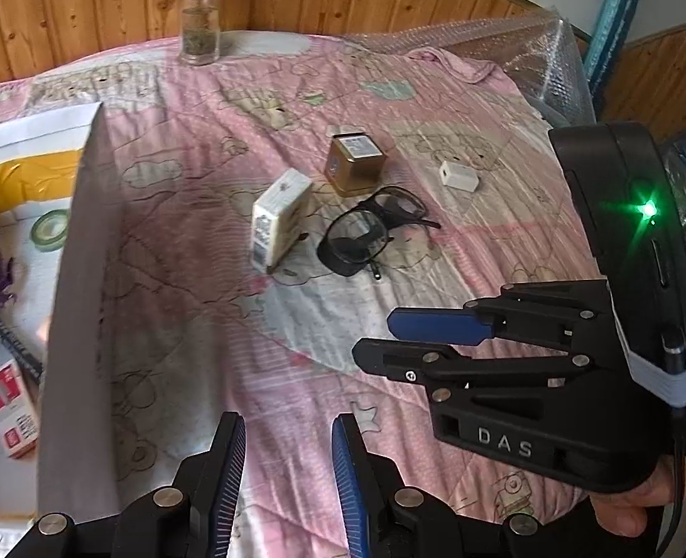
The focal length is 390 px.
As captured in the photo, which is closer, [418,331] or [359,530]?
[359,530]

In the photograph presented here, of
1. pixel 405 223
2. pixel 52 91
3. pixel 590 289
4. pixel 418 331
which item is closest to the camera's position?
pixel 590 289

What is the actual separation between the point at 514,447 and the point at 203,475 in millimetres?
94

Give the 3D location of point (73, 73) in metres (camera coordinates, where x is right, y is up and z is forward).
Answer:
(-0.447, 0.383, 0.482)

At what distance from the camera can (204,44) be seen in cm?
52.5

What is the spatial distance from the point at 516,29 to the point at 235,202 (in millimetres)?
806

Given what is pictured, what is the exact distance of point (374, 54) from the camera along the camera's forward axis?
0.693 metres

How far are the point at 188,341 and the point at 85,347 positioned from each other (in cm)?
9.7

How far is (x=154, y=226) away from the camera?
33.4 cm

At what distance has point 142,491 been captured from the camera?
203 mm

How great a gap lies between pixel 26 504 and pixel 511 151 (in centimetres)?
75.2

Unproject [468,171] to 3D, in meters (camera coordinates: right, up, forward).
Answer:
(0.164, 0.141, 0.470)

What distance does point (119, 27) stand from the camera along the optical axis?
49.7 centimetres

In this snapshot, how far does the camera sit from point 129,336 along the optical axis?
26.6cm

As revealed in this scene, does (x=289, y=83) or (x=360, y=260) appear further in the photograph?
(x=289, y=83)

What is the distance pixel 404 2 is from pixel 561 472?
826 mm

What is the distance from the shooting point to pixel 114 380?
0.795 feet

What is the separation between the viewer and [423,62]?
0.725m

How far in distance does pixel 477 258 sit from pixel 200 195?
0.978 feet

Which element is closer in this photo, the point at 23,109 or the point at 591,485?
the point at 591,485

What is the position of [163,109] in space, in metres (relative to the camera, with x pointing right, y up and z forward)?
(-0.233, 0.238, 0.448)

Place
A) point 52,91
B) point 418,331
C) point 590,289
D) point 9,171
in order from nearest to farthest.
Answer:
point 590,289, point 418,331, point 9,171, point 52,91

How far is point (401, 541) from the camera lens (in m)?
0.067
